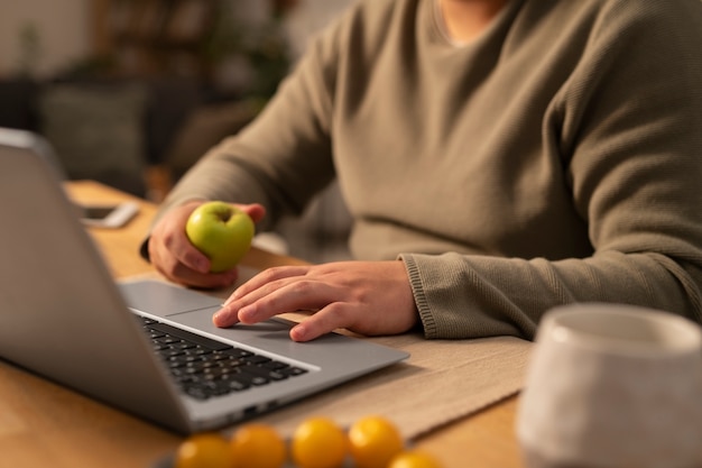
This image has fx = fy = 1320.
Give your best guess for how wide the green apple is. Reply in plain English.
To fit around the green apple, the fingers should spread 0.07 m.
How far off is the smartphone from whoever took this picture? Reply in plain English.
The z-distance from the camera to the smartphone is 1.84 m.
